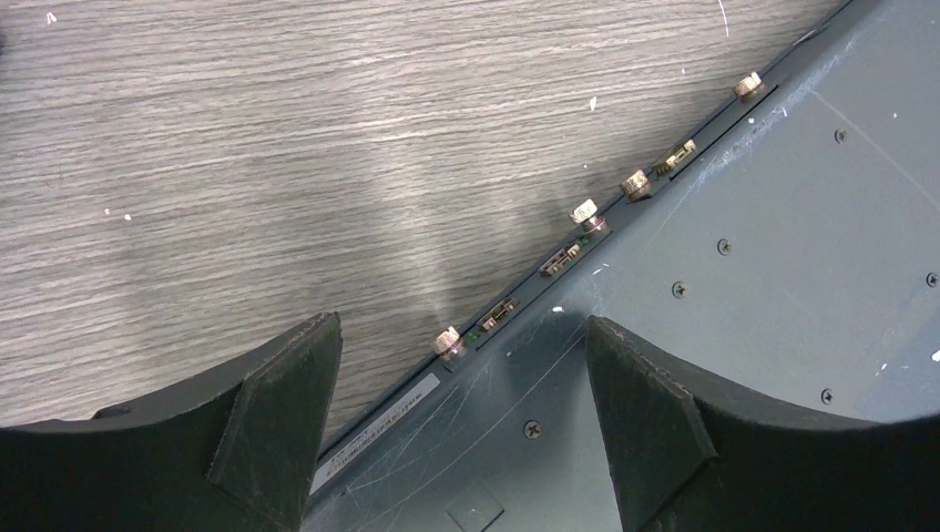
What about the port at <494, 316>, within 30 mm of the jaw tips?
yes

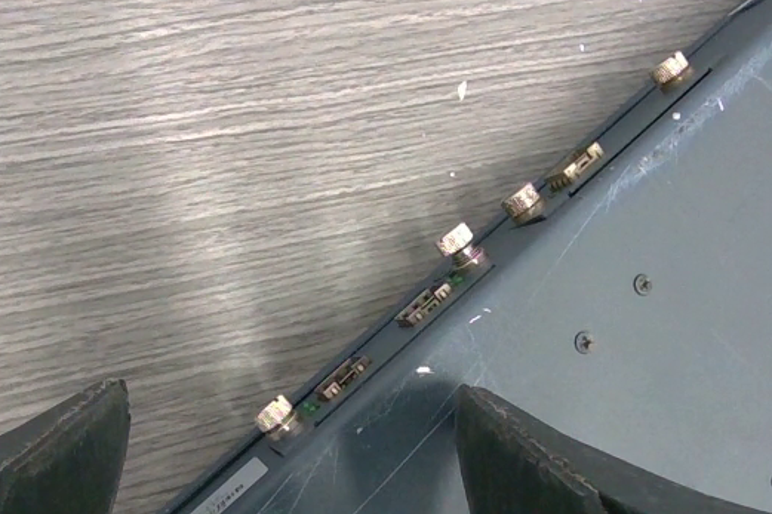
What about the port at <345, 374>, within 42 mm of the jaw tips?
yes

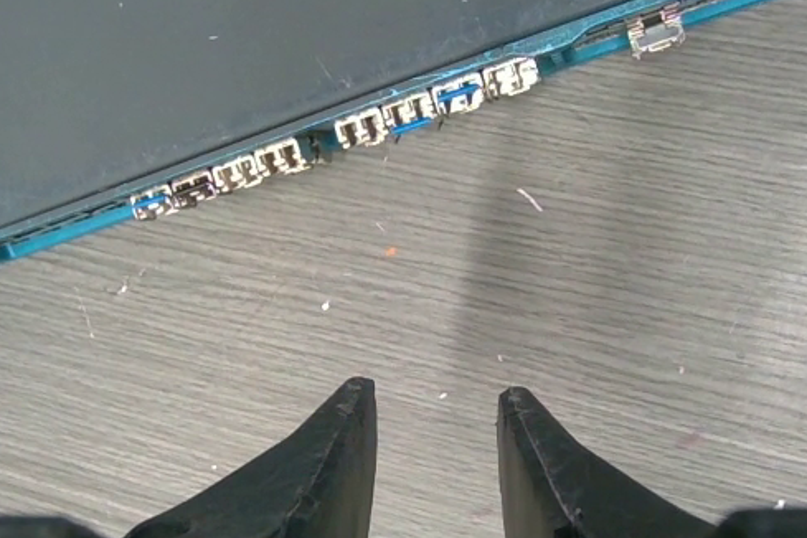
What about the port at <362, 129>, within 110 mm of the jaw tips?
yes

